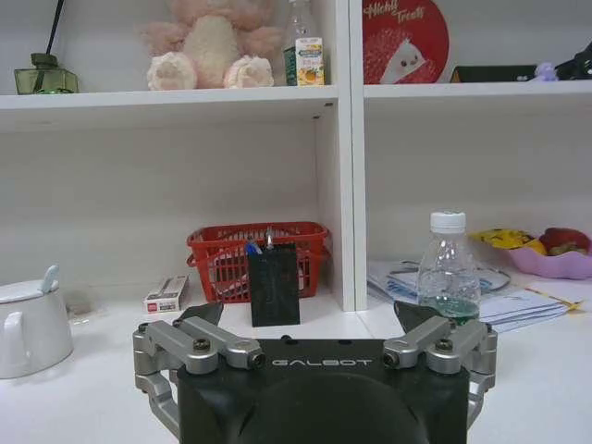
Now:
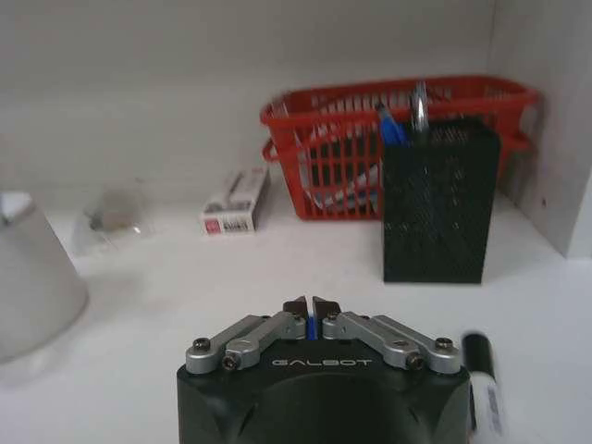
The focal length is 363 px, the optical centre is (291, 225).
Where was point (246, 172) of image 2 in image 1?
[173, 278]
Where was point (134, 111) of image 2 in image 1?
[94, 236]
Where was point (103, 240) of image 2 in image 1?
[75, 318]
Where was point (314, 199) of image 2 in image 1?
[217, 289]
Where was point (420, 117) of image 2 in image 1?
[269, 243]
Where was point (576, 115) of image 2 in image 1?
[337, 243]
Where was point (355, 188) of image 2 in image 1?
[241, 282]
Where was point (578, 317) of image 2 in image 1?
[337, 332]
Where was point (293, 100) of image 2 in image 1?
[206, 232]
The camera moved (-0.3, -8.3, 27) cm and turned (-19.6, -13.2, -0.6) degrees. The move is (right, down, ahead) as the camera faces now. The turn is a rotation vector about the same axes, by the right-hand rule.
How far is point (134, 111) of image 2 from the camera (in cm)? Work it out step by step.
Same point in image 1: (94, 236)
Lens distortion: small
With the camera's turn undone = (94, 236) rotated by (19.6, 13.2, 0.6) degrees = (186, 111)
Disparity in x = 186 - 134 = 52 px
Pixels from centre = 186 - 291 = -105 px
Depth = (focal length * move right - pixels from centre * move ahead) / disparity = (363 * (-0.3) - (-105) * 27) / 52 = (-108.9 - (-2835)) / 52 = 2726.1 / 52 = 52.4 cm
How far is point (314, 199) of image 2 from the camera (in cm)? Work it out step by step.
Same point in image 1: (217, 289)
Lens distortion: small
With the camera's turn undone = (217, 289) rotated by (19.6, 13.2, 0.6) degrees = (302, 163)
Disparity in y = 163 - 199 = -36 px
Pixels from centre = 163 - 225 = -62 px
Depth = (focal length * move down - pixels from centre * move ahead) / disparity = (363 * (-8.3) - (-62) * 27) / (-36) = (-3012.9 - (-1674)) / (-36) = -1338.9 / (-36) = 37.2 cm
